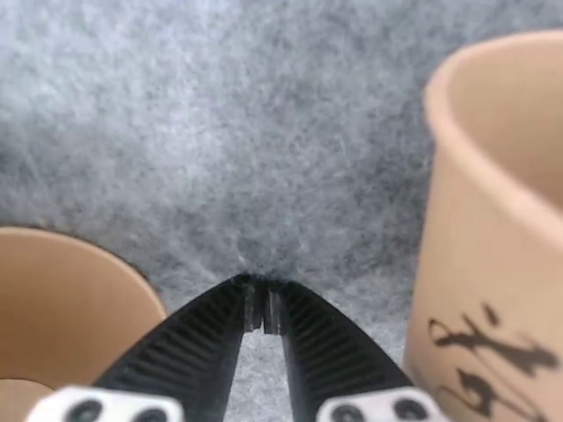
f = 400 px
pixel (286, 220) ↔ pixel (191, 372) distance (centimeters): 9.0
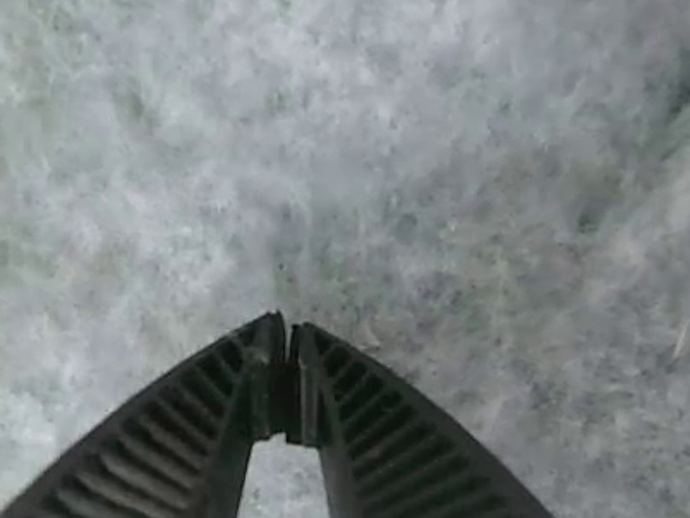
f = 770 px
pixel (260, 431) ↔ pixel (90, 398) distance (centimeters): 3.5
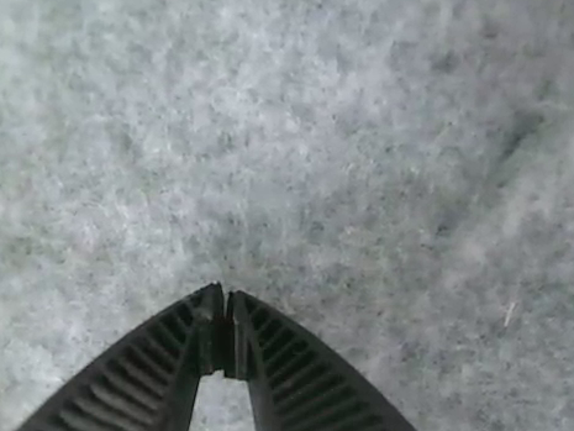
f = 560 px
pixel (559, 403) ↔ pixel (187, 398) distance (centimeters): 8.7
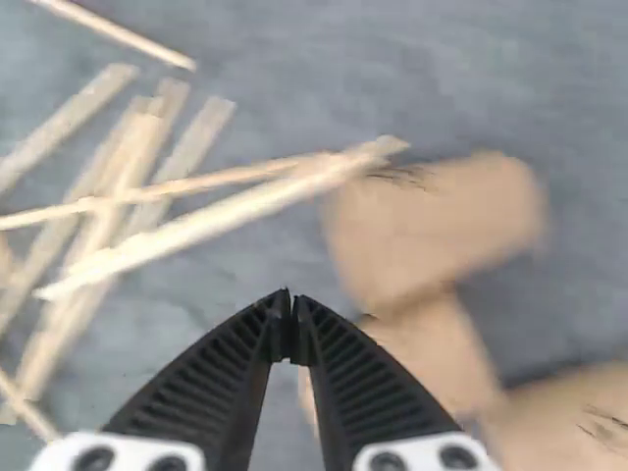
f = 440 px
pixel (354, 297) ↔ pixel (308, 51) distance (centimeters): 14.2
